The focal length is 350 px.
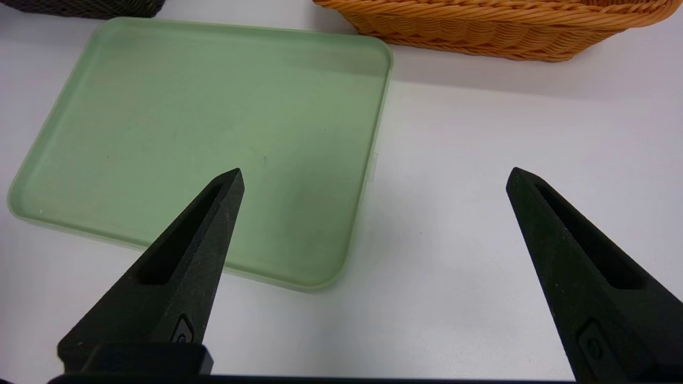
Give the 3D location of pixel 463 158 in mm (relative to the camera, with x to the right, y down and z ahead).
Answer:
(111, -34, 323)

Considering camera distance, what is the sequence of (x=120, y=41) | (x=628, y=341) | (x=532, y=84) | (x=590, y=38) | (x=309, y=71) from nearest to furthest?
(x=628, y=341) → (x=590, y=38) → (x=532, y=84) → (x=309, y=71) → (x=120, y=41)

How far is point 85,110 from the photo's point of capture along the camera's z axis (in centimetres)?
41.0

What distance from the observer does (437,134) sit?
13.18 inches

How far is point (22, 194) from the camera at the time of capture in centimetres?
38.2

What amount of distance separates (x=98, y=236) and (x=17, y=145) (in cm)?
18.2

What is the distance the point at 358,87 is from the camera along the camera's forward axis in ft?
1.19

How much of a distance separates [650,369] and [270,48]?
0.41 m

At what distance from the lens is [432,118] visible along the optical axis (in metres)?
0.34

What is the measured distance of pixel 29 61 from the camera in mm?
455

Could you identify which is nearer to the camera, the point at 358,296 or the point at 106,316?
the point at 106,316

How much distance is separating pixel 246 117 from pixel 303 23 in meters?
0.14

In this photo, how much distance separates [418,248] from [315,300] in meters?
0.10

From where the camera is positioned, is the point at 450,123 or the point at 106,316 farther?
the point at 450,123

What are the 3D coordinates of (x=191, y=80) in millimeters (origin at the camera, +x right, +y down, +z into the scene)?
(-178, -132, 400)

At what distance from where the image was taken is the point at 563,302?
0.281ft

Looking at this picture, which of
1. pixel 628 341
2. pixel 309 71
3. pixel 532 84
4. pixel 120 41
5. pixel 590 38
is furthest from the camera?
pixel 120 41

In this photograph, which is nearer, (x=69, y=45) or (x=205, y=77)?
(x=205, y=77)

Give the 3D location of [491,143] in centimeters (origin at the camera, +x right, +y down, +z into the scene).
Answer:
(13.8, -4.7, 32.3)

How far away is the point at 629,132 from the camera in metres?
0.31

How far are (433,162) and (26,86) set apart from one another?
20.34 inches

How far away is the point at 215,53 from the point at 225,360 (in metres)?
0.33

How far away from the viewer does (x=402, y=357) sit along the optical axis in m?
0.28
